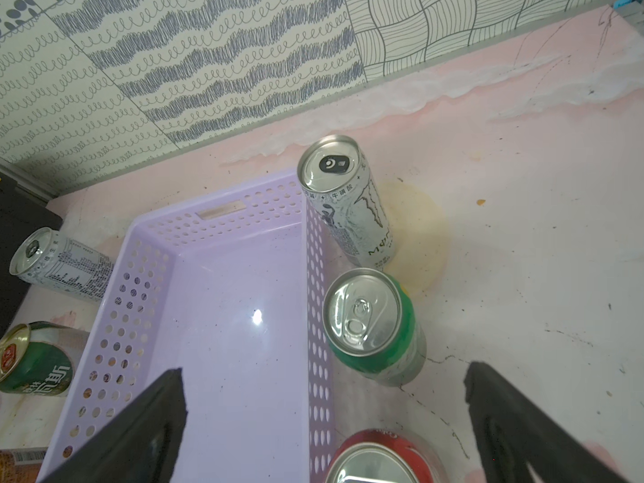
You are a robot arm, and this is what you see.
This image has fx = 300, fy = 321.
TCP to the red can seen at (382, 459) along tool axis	1 inch.
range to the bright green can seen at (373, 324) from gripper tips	4 inches.
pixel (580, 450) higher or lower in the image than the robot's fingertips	Lower.
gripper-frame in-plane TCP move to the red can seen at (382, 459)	1 inch right / 4 inches down.
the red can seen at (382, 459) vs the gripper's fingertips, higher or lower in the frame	Lower.
